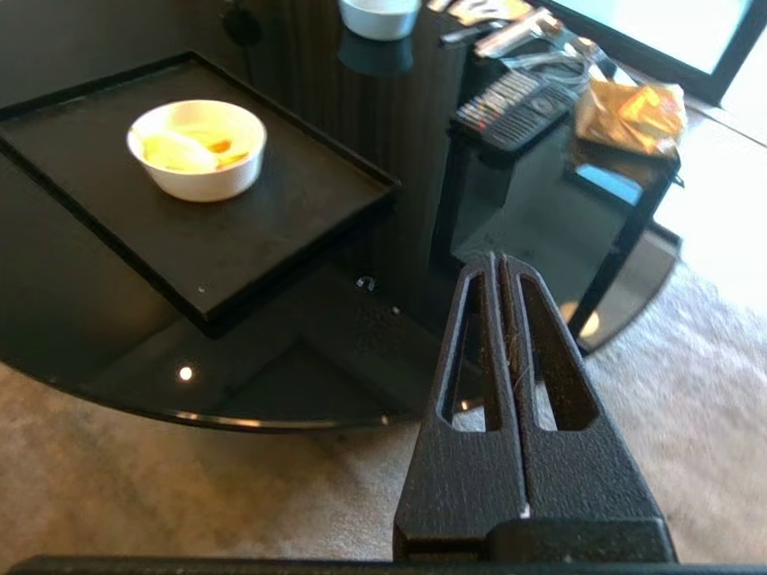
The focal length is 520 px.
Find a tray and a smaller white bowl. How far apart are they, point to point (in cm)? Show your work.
Tray: pixel (212, 250), depth ~ 45.9 cm
Smaller white bowl: pixel (212, 186), depth ~ 48.3 cm
Difference in the image plane ~ 6.3 cm
Depth difference = 48.3 - 45.9 = 2.4 cm
Straight-line distance = sqrt(difference in the image plane**2 + depth difference**2) = sqrt(6.3**2 + 2.4**2) = 6.7 cm
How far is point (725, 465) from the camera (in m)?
0.909
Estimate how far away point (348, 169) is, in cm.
54.8
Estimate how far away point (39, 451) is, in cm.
73.4
